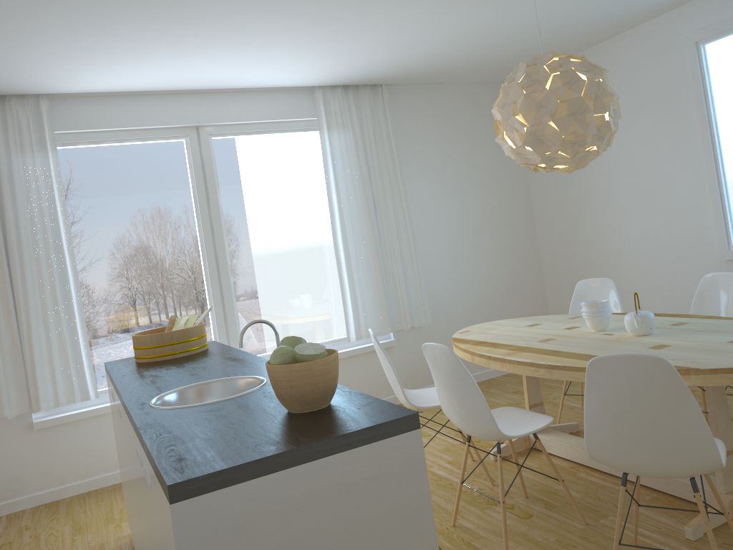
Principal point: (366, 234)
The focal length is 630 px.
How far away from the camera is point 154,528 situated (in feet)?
5.77

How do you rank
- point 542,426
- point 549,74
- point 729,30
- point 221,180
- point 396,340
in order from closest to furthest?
point 542,426 < point 549,74 < point 729,30 < point 221,180 < point 396,340

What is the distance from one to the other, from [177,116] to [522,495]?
3.48 m

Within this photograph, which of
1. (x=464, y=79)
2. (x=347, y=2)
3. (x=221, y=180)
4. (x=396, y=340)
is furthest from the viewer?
(x=464, y=79)

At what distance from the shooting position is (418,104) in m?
5.66

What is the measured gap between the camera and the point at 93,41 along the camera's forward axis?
11.4 ft

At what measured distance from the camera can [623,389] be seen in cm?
208

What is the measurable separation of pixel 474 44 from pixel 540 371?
8.77 ft

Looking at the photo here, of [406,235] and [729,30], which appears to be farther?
[406,235]

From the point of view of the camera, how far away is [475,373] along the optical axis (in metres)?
5.69

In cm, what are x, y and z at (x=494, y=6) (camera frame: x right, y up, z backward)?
(78, 140, -389)

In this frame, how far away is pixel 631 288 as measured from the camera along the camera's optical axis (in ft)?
17.0

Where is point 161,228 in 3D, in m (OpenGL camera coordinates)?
(-1.53, 0.05, -4.72)

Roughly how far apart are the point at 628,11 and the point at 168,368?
3.79 meters

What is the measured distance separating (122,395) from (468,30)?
319 cm

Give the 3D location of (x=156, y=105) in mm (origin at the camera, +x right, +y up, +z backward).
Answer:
(-1552, 955, -4681)

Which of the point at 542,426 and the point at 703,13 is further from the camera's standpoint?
the point at 703,13

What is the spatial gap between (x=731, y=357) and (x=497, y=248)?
3454 mm

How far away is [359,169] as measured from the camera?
5257 mm

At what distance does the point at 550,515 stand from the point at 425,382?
2548 millimetres

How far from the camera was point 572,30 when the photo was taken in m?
4.66

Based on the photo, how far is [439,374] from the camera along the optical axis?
2820 mm
